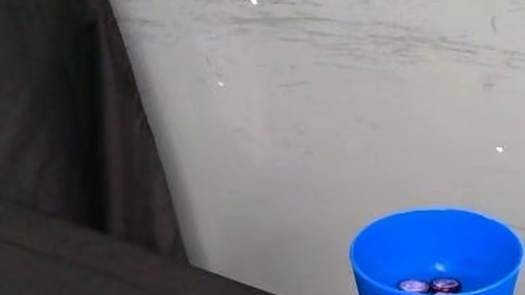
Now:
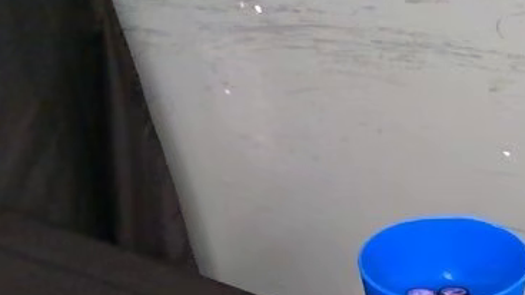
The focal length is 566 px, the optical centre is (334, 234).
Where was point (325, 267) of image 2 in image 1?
[316, 260]
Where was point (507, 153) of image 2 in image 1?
[500, 150]
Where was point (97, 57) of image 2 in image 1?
[90, 47]
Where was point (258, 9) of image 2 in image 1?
[253, 0]
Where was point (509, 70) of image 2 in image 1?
[504, 66]
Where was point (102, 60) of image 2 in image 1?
[95, 50]
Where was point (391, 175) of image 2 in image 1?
[384, 169]
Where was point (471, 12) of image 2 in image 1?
[466, 7]
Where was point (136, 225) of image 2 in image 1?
[127, 216]
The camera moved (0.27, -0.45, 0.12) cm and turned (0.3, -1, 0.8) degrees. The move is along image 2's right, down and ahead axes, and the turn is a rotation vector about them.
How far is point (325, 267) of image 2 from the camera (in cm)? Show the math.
Match in image 1: (316, 260)
Lens distortion: small
With the camera's turn undone = (316, 260) rotated by (-0.3, 1, -0.8) degrees = (326, 263)
Shift in y = 263 − 267 = -4 px, too small to triangulate
Estimated depth ≈ 84.9 cm
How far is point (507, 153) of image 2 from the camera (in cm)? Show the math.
Match in image 1: (500, 150)
Lens distortion: small
With the camera's turn undone = (500, 150) rotated by (-0.3, 1, -0.8) degrees = (509, 150)
Shift in y = 150 − 153 = -3 px, too small to triangulate
Estimated depth ≈ 58.3 cm
